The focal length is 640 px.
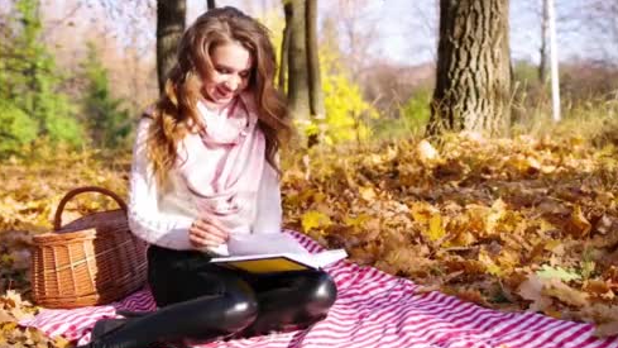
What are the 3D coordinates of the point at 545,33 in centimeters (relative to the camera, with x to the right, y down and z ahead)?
(1134, -673, 3100)

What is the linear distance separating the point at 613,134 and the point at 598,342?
3478 millimetres

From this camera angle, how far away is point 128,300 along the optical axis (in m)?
3.09

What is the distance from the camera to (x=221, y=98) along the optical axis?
2.69 meters

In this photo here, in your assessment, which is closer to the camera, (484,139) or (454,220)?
(454,220)

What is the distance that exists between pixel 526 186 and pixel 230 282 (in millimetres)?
2548

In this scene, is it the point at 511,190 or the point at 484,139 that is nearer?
the point at 511,190

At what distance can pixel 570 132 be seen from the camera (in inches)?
218

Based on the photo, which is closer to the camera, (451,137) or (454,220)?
(454,220)

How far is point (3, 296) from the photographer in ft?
9.99

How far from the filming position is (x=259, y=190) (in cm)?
283

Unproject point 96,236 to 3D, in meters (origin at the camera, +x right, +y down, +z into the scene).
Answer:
(-1.01, 0.29, 3.02)

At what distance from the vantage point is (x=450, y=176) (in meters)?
4.63

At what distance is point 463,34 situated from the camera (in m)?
5.70

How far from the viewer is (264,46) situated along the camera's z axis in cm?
261

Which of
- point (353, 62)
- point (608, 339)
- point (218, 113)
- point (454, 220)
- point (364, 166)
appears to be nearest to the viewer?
point (608, 339)

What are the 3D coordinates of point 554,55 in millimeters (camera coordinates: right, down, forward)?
(6788, -3290, 17894)

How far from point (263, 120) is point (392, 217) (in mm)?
1322

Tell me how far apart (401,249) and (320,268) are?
752mm

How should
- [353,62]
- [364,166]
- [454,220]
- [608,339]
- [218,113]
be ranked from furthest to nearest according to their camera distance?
[353,62] → [364,166] → [454,220] → [218,113] → [608,339]

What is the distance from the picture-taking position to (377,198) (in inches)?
168

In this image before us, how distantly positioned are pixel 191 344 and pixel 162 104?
3.23ft

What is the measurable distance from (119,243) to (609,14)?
113 ft
